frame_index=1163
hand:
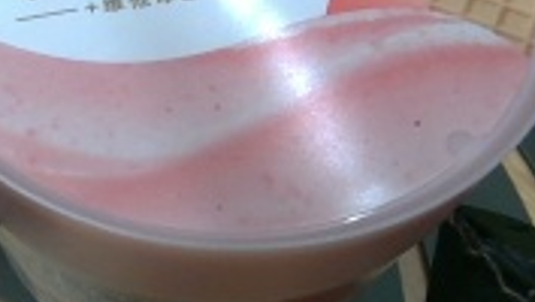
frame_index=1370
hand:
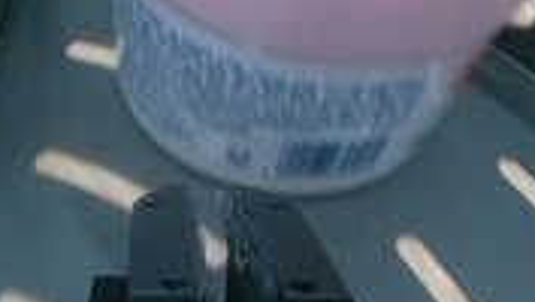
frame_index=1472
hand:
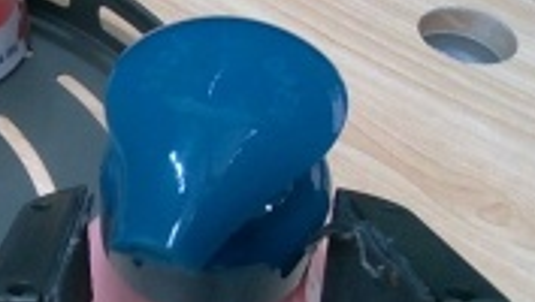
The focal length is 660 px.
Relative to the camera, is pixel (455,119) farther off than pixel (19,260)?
yes

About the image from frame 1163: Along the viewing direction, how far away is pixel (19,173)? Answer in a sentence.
The camera is separated from pixel (19,173) by 2.5 inches.

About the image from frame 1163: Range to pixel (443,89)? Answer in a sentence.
Pixel (443,89) lies at roughly 3.0 inches from the camera.

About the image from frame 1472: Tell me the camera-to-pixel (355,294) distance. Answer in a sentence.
Pixel (355,294) is at a depth of 3.7 inches.

